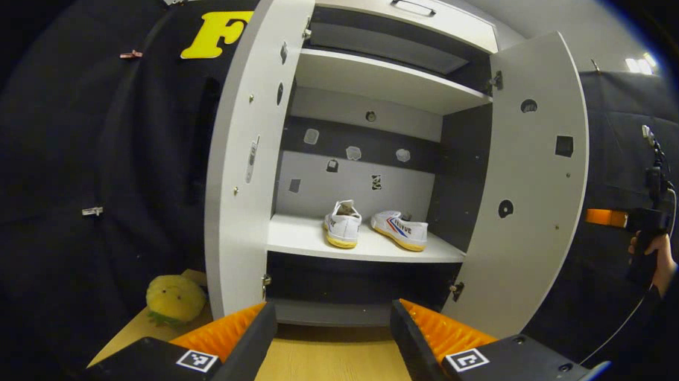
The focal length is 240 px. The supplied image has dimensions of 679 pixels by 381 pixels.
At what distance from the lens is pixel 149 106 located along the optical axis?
2.032 feet

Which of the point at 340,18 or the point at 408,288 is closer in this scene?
the point at 340,18

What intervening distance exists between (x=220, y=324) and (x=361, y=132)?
0.684 meters

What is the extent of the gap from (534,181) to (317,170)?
1.861 feet

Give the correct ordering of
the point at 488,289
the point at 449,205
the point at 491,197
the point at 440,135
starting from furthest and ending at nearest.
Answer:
the point at 440,135
the point at 449,205
the point at 491,197
the point at 488,289

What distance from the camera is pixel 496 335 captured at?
0.959 feet

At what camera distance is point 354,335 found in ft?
1.755

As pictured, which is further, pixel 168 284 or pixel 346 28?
pixel 346 28

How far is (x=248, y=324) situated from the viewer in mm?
109

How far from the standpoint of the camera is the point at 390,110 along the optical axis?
2.328ft

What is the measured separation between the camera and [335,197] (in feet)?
2.373

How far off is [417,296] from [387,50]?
0.840 m

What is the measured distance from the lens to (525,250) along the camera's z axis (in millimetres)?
314

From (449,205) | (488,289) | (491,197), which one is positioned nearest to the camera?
(488,289)

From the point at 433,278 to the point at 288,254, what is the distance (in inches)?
17.48

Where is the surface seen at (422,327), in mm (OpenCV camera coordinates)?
(46, 85, 104)

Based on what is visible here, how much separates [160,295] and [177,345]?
20.11 inches

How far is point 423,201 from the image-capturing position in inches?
30.18

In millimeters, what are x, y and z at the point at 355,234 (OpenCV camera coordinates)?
(32, 101, 475)

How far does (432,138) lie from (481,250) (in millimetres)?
461

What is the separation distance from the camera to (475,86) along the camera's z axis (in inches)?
21.28

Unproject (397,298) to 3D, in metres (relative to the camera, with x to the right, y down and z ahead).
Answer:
(0.161, 0.333, 0.575)
